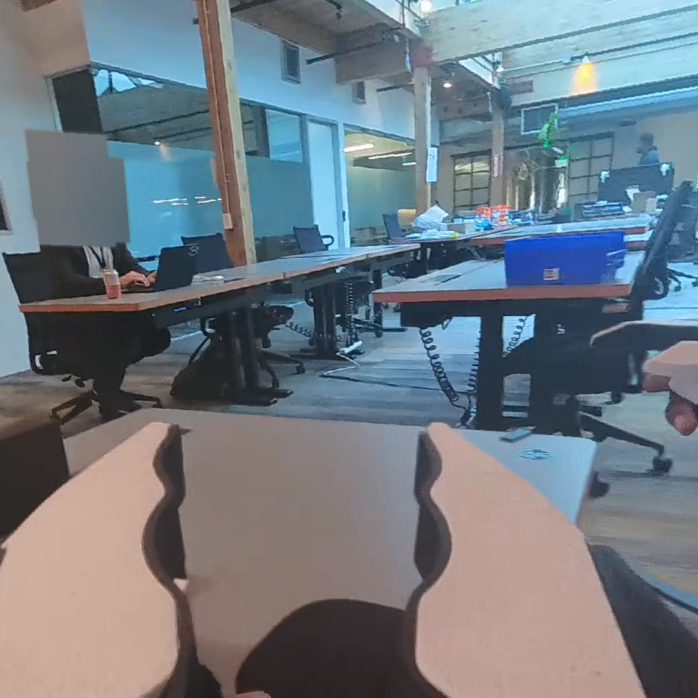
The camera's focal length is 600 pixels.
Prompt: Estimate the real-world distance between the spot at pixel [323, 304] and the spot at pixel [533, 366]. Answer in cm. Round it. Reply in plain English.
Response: I get 262 cm.

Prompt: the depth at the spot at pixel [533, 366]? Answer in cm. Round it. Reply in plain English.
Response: Approximately 238 cm.

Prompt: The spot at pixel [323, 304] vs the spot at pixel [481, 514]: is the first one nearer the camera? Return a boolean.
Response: False

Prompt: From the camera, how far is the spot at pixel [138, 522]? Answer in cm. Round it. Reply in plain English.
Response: 9 cm from the camera.

